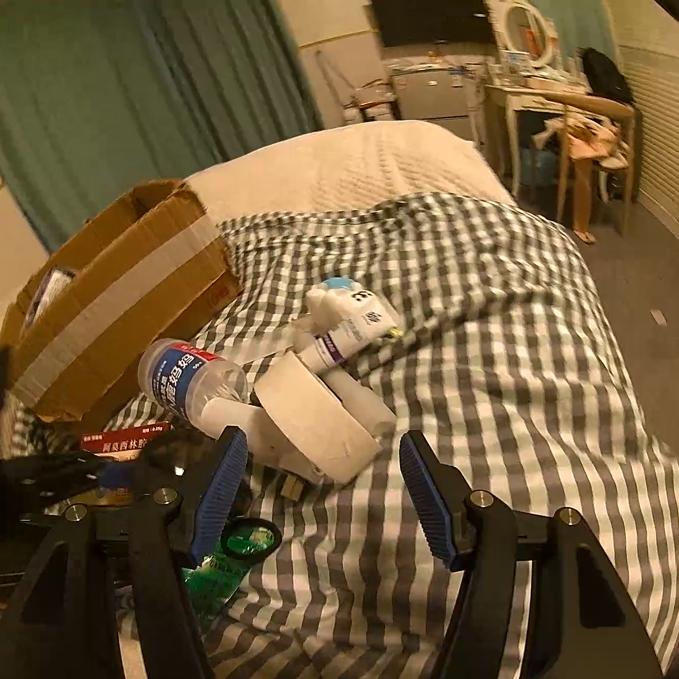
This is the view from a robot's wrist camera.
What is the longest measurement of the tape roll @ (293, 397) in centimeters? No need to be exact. Maybe 7 cm.
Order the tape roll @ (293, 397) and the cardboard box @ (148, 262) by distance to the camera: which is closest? The tape roll is closer to the camera.
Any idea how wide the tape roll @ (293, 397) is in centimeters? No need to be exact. My estimate is 3 cm.
